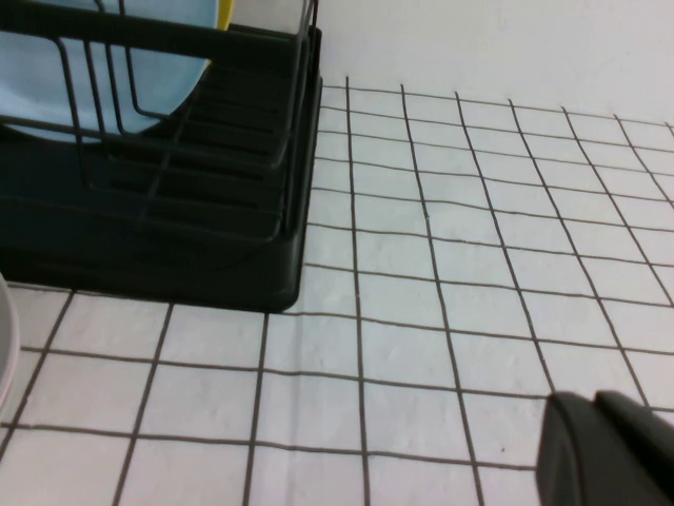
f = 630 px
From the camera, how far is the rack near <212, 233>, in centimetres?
around 36.2 centimetres
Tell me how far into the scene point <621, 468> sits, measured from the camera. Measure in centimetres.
around 8.5 centimetres
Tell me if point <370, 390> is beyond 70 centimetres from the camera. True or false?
false
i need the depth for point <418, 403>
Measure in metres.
around 0.336 metres
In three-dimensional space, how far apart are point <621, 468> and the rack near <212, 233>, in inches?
around 11.8 inches
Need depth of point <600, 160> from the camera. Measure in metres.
around 0.569 metres
